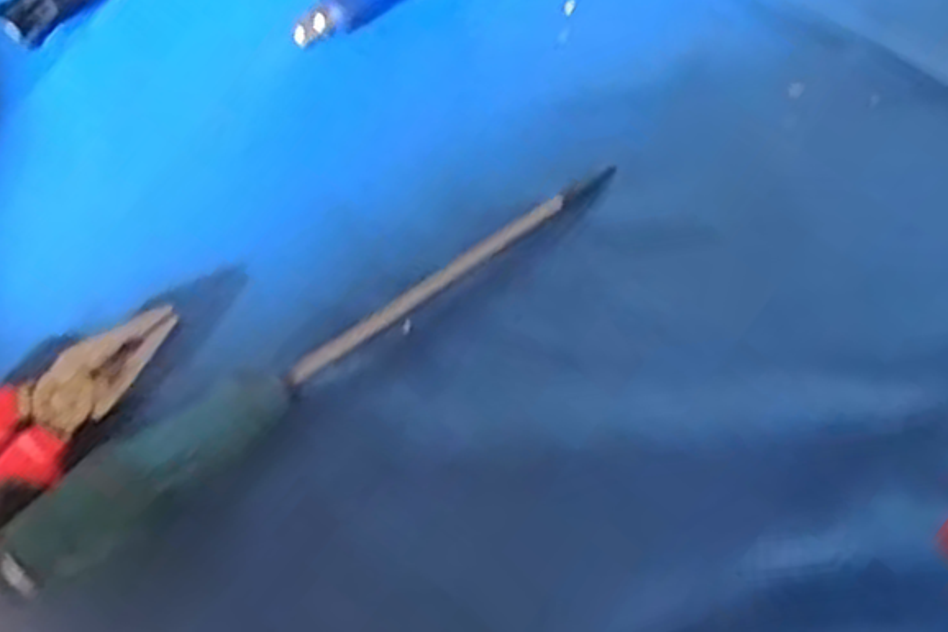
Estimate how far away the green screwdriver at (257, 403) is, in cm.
41.8
